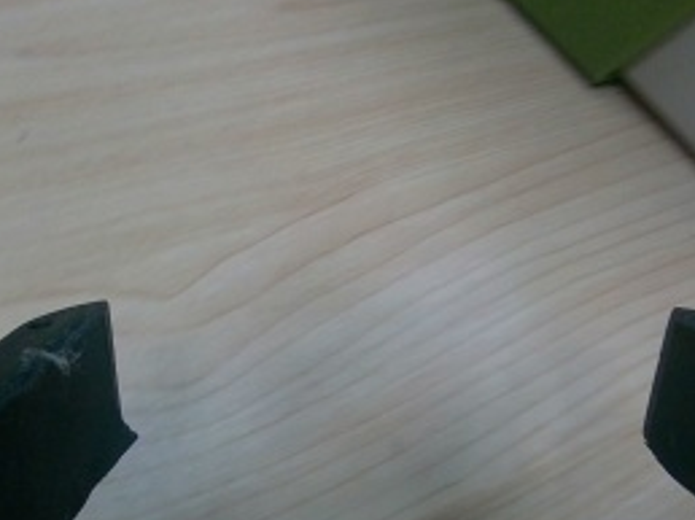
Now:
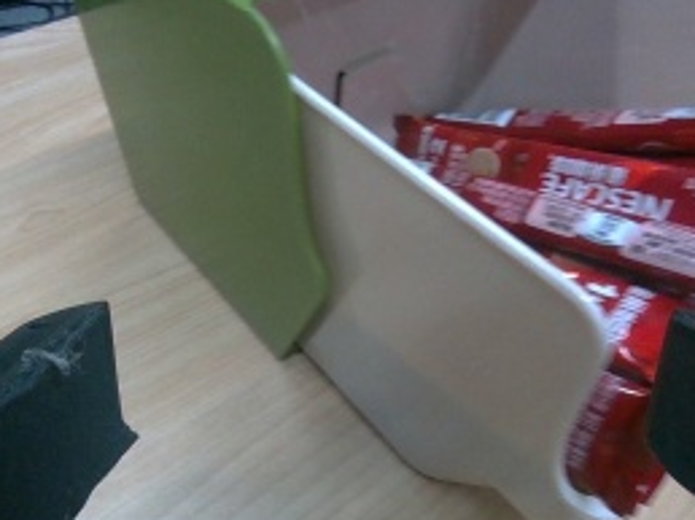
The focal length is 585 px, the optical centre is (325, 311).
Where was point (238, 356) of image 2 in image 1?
[540, 76]
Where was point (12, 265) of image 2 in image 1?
out of view
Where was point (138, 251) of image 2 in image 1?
out of view
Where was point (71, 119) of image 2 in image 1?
out of view
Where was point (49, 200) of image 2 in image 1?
out of view
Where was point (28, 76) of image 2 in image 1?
out of view
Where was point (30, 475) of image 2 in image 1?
on the gripper
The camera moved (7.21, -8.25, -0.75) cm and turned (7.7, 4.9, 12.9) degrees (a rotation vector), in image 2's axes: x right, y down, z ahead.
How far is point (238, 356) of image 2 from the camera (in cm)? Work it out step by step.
Same point in image 1: (540, 76)
Lens distortion: small
Corrected for the turn = (540, 76) rotated by (-7.7, -4.9, -12.9) degrees = (432, 134)
Parallax in y = 134 − 356 = -222 px
Pixels from centre = 134 − 311 = -177 px
Depth = (focal length × move down − pixels from centre × move ahead) ÷ parallax = (585 × (-8.25) − (-177) × (-0.75)) ÷ (-222) = (-4826.25 − 132.75) ÷ (-222) = -4959 ÷ (-222) = 22.3 cm
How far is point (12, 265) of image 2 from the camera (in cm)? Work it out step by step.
Same point in image 1: out of view, so can't triangulate
Depth ≈ 25.2 cm
